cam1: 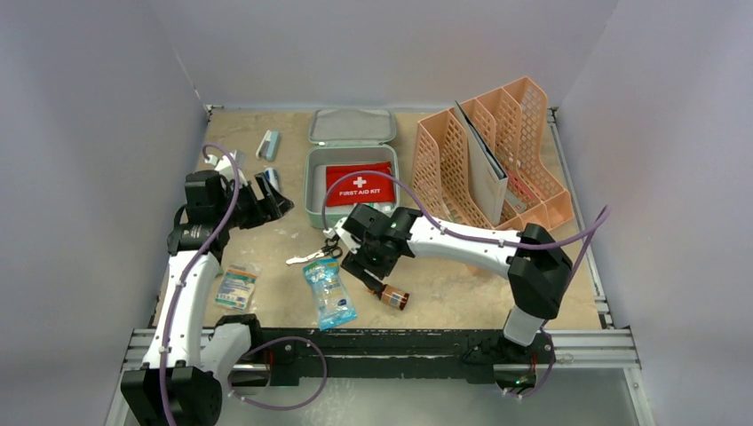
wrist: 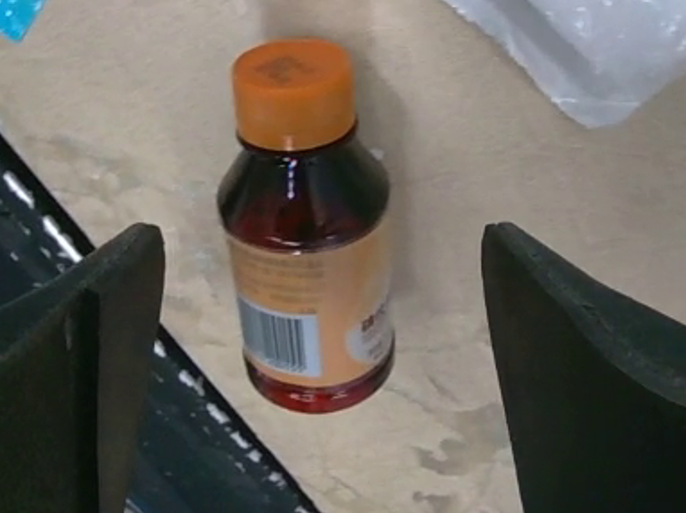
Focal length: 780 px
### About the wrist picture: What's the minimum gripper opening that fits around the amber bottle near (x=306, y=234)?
4.1 cm

